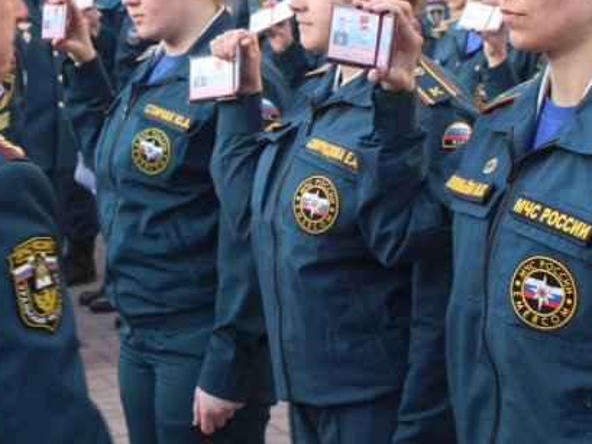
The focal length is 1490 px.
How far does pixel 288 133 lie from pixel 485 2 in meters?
3.92

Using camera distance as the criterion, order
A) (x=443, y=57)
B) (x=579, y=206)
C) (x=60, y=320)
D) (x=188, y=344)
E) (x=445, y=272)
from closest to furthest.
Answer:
(x=60, y=320) < (x=579, y=206) < (x=445, y=272) < (x=188, y=344) < (x=443, y=57)

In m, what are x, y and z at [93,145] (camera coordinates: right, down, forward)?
(-0.72, -0.27, 5.27)

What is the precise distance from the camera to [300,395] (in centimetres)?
359

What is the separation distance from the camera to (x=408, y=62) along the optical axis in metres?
3.31

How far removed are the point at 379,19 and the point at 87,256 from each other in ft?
22.4

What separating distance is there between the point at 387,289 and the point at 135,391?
43.4 inches

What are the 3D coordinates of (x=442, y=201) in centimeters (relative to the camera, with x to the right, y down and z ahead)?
(32, -5, 331)

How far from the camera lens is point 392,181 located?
3.39 meters

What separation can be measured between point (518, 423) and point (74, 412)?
92 centimetres

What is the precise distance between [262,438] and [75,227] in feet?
18.3

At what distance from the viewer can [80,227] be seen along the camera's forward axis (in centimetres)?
978

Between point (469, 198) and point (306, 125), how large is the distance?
0.84 m

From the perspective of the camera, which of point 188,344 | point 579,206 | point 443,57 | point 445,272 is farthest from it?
point 443,57

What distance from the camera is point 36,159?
860 cm

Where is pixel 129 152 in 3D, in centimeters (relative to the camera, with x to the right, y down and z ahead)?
(-48, -20, 432)

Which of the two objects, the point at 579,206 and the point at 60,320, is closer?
the point at 60,320

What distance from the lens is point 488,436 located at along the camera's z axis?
2888 millimetres

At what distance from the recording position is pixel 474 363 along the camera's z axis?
293 centimetres

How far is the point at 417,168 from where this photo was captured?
3.43 m

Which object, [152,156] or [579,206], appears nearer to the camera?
[579,206]

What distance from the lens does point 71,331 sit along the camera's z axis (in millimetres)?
2343

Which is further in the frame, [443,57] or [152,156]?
[443,57]
